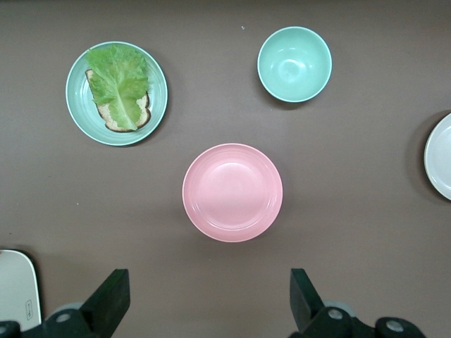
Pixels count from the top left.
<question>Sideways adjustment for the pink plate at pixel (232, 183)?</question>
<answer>2.0 cm right.</answer>
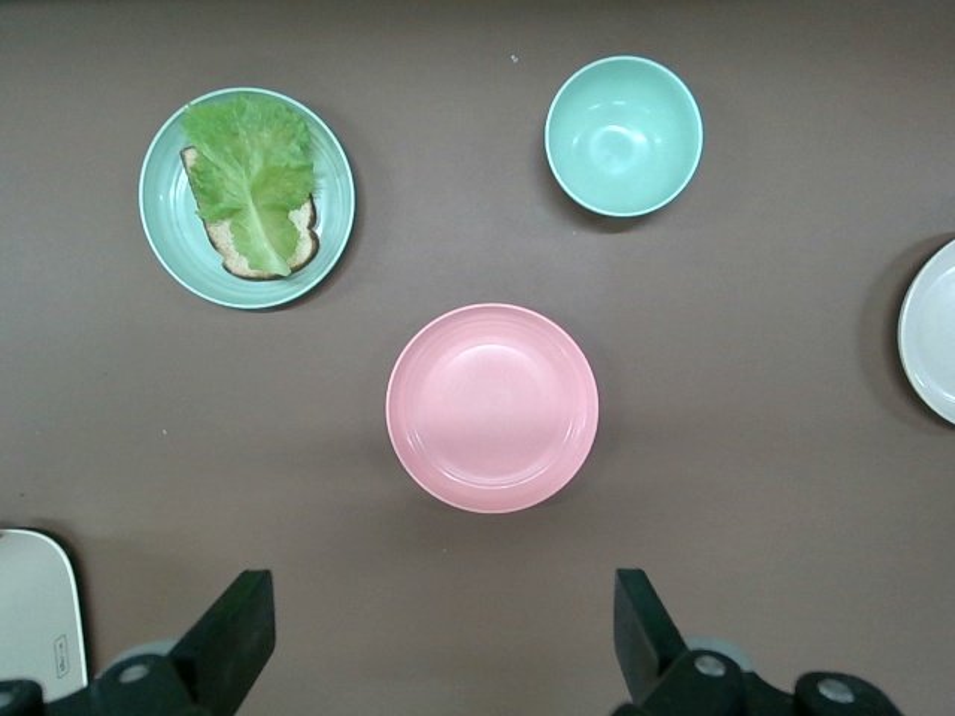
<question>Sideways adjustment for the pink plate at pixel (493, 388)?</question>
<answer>2.0 cm right.</answer>
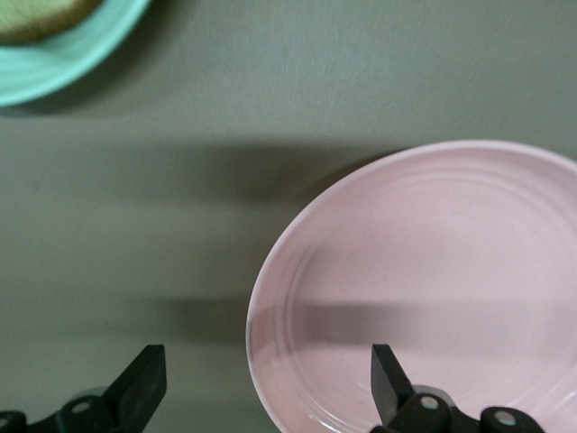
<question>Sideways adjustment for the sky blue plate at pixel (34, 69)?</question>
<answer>10.1 cm left.</answer>
